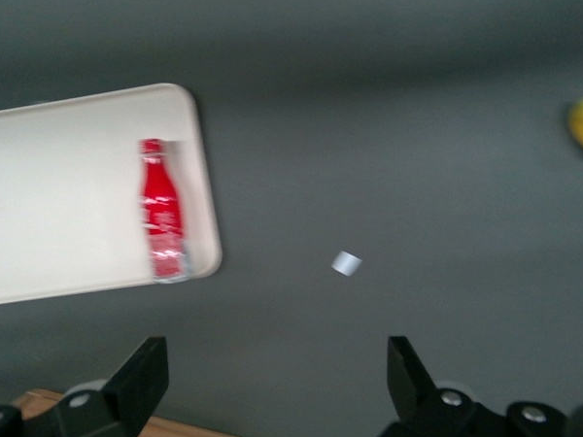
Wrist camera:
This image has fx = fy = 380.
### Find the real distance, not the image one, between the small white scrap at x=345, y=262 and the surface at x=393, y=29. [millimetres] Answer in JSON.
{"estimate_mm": 325}

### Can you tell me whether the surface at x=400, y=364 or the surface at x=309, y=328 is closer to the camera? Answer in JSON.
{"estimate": "surface at x=400, y=364"}

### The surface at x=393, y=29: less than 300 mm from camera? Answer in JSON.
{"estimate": false}

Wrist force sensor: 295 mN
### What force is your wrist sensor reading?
My wrist force sensor is reading 295 mN.

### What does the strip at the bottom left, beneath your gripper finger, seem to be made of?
It seems to be made of wood.

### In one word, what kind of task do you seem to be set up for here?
Grasping

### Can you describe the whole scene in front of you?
I'm looking at a dark grey surface with a pale, round-cornered tray on the left and a red bottle-shaped item lying on it. A little white piece sits out on the grey surface, and part of something yellow shows at the right edge. My two black gripper fingers come into view along the bottom.

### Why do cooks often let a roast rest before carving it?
Resting helps the meat hold on to its juices when it is cut.

